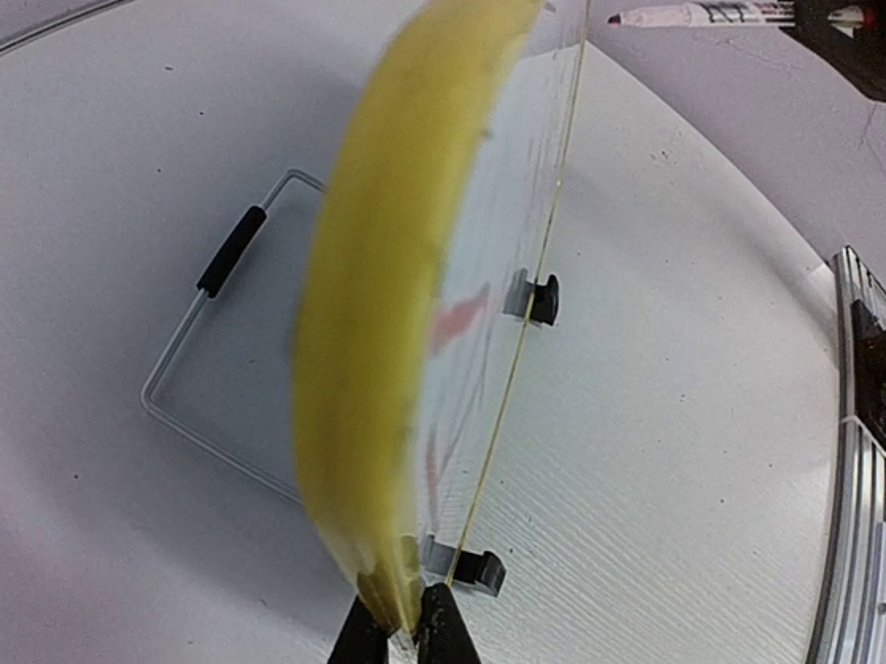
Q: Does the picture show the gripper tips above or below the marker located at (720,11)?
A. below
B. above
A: A
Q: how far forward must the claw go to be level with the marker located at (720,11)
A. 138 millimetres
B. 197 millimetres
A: A
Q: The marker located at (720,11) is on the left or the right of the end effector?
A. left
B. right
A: B
